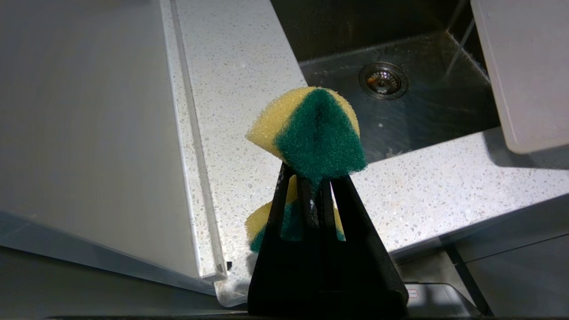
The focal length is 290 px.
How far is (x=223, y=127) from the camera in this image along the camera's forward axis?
36.8cm

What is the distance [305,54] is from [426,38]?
13.14 inches

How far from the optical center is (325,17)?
2.069ft

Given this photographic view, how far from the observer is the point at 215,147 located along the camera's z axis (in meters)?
0.353

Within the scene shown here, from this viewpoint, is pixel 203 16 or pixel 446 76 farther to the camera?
pixel 446 76

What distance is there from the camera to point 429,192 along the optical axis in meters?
0.316

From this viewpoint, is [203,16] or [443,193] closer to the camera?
[443,193]

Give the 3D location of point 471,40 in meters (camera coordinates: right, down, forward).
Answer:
(0.466, -0.309, 0.716)

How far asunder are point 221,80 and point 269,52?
0.090 meters

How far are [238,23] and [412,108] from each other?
1.400ft

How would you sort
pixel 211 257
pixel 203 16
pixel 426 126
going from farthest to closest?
pixel 426 126, pixel 203 16, pixel 211 257

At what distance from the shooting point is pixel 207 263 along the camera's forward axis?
279mm

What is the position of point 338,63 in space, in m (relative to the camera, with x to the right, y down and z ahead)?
(0.132, -0.250, 0.718)

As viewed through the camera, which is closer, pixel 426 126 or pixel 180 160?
pixel 180 160

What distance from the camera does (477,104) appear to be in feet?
2.163

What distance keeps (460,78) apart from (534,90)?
466 millimetres

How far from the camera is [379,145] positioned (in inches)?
23.98

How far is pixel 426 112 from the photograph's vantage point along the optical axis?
0.652 metres

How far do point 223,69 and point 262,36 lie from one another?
0.303 ft

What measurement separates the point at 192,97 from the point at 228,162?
0.120 m

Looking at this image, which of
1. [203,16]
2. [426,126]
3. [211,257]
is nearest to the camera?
[211,257]

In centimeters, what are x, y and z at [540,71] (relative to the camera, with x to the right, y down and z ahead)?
(25.5, -9.3, 28.6)

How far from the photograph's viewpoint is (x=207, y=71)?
0.420m
